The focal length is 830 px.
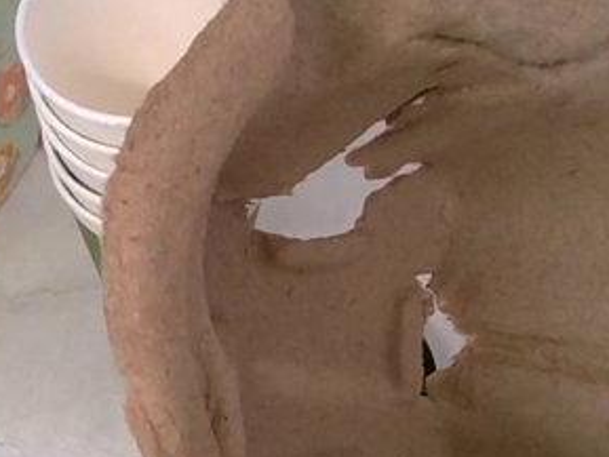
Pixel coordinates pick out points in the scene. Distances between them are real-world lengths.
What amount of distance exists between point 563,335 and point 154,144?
0.078 meters

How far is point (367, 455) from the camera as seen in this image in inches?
5.08

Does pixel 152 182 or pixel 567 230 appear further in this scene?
pixel 567 230

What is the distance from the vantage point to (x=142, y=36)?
0.294 m

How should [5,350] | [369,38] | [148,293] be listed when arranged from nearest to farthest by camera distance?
1. [148,293]
2. [369,38]
3. [5,350]

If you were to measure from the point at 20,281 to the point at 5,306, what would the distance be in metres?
0.015

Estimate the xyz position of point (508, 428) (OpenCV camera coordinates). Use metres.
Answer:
(0.030, 0.030, 0.127)

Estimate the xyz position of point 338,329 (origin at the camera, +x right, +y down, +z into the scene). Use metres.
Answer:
(0.005, 0.015, 0.122)

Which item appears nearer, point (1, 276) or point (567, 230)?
point (567, 230)

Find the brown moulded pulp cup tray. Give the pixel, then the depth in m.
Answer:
(546, 308), 0.123 m

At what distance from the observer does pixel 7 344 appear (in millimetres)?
380

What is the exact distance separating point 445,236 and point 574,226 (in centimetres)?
1.8

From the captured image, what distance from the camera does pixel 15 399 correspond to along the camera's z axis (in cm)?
36.5

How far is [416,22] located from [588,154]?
0.042m

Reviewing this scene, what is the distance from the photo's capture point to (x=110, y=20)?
28.8cm

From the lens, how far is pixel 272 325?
11.5 cm

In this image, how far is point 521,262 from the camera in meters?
0.123

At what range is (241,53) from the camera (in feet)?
0.229
